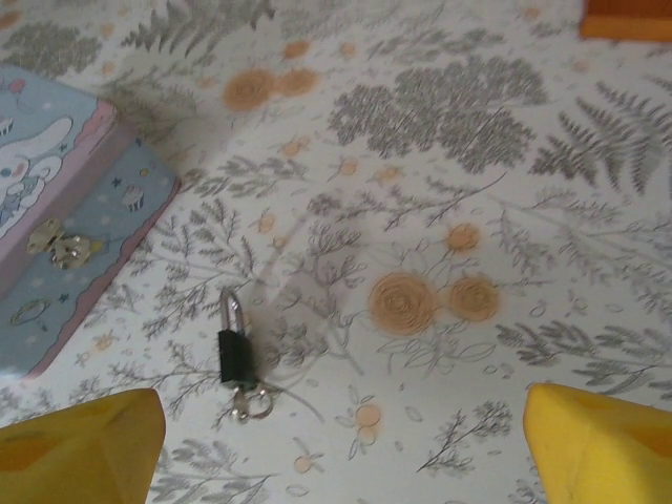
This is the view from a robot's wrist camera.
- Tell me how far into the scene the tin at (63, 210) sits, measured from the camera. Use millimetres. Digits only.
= 231
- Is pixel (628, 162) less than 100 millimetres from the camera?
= Nope.
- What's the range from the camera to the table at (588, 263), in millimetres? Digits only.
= 233
